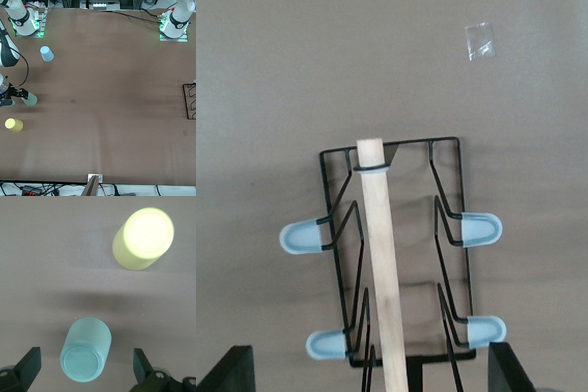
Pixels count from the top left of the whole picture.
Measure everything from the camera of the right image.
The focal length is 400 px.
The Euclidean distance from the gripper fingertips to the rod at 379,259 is 6.4 centimetres.
